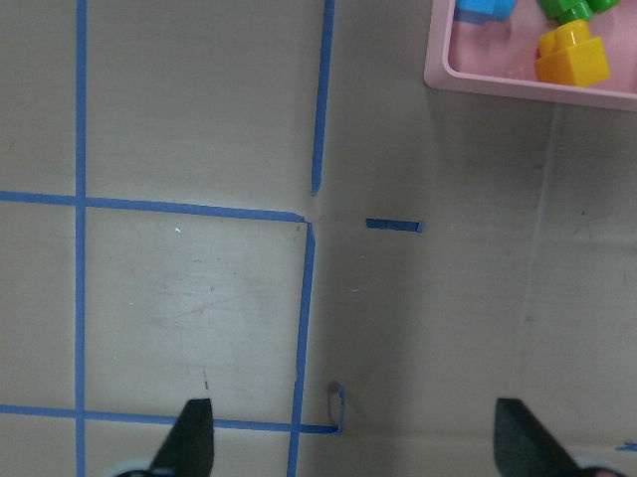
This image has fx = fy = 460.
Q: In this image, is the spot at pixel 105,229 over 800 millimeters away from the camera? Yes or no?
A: no
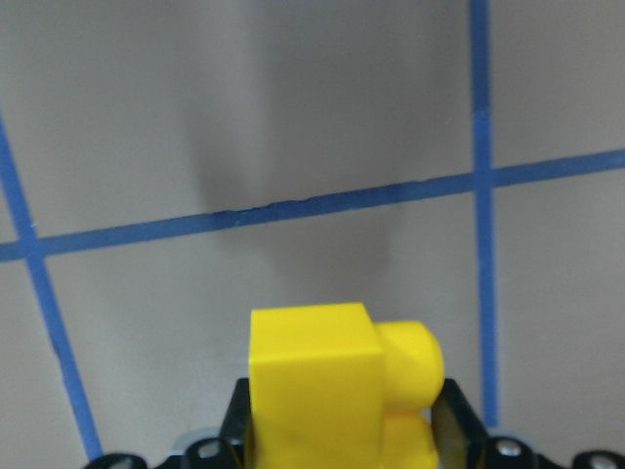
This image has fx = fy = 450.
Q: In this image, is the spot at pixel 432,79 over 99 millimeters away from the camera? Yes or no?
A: yes
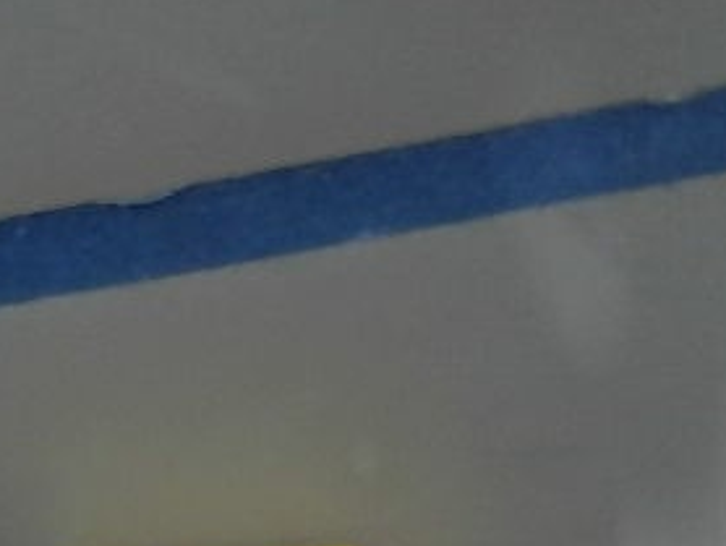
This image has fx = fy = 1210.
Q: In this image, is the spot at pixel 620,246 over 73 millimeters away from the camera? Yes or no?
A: yes
